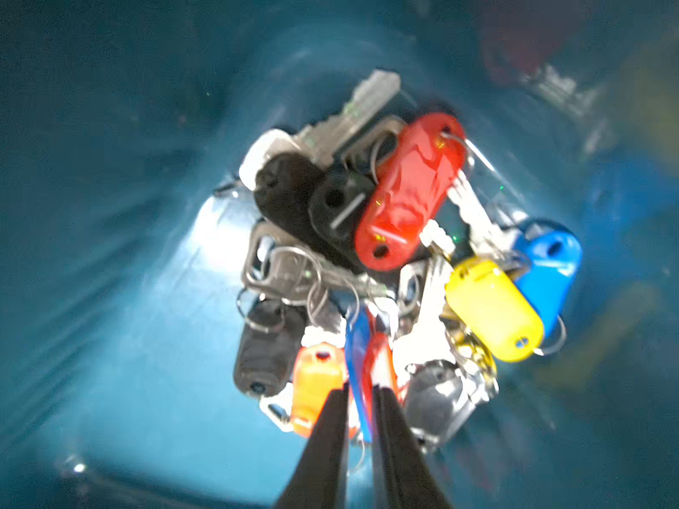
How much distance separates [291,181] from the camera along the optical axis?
3.45 inches

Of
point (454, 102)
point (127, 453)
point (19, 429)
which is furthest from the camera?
point (127, 453)

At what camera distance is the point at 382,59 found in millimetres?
78

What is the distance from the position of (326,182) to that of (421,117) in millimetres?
34

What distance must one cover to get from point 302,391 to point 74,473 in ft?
0.359

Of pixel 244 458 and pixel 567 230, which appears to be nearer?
pixel 567 230

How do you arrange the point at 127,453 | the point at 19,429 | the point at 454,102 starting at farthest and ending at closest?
the point at 127,453 > the point at 19,429 > the point at 454,102

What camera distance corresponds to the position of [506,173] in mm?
93

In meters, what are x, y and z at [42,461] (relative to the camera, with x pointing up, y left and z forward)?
(-0.073, 0.111, 0.116)

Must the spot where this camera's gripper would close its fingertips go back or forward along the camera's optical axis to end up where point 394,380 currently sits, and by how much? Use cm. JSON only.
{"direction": "back", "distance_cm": 1.7}

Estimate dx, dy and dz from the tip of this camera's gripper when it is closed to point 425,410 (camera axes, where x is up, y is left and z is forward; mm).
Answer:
(-8, -28, 12)

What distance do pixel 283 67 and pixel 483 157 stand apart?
0.067 metres

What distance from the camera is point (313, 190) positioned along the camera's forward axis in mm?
89

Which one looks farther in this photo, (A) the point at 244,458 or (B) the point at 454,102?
(A) the point at 244,458

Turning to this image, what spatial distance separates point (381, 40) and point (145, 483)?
196 millimetres

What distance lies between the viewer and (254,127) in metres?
0.085

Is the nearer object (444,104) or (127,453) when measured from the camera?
(444,104)

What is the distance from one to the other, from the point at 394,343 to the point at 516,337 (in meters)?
0.041

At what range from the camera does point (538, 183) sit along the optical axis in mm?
95

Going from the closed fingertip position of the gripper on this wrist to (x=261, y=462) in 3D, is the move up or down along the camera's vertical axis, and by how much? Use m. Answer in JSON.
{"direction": "down", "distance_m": 0.048}

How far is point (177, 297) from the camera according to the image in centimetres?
10.6

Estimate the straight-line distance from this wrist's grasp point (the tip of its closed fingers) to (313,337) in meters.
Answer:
0.026

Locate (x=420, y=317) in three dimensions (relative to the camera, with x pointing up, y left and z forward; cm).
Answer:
(-2.0, -2.8, 9.8)

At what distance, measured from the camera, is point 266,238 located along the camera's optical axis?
0.302 feet

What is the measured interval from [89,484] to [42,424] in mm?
38

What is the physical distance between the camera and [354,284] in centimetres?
9.4

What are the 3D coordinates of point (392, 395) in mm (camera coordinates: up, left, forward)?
(-39, -16, 86)
